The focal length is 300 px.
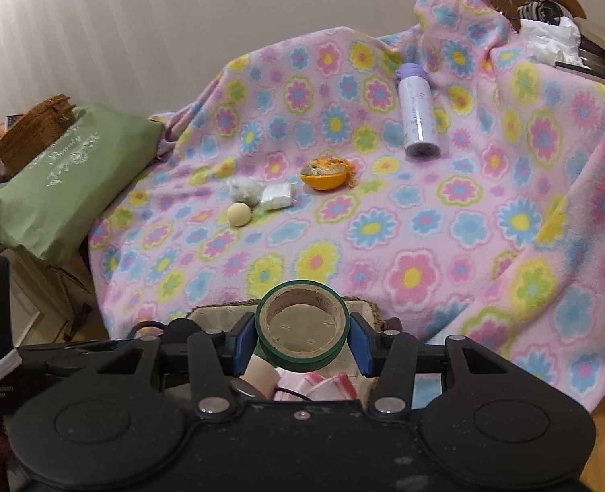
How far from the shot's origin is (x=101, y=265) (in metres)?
0.530

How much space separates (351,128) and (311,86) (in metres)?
0.121

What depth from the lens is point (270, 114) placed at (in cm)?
59.4

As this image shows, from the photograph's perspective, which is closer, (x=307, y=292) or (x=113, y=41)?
(x=307, y=292)

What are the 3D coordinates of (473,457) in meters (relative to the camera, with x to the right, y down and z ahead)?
(0.030, 0.037, 0.037)

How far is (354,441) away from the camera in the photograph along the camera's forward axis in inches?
1.84

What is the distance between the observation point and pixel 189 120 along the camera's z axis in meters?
0.676

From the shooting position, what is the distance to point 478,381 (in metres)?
0.059

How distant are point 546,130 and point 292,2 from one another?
21.78 inches

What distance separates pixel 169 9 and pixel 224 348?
2.657 ft

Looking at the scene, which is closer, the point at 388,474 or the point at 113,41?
the point at 388,474

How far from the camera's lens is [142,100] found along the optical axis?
69.2cm

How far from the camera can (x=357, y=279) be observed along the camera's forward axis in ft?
1.065

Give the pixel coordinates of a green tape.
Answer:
(302, 327)

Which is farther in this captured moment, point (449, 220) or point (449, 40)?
point (449, 40)

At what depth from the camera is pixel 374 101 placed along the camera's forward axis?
51.7 cm

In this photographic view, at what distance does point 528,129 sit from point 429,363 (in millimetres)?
353

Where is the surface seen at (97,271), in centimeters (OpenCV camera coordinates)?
(-42.8, 5.2, 52.4)
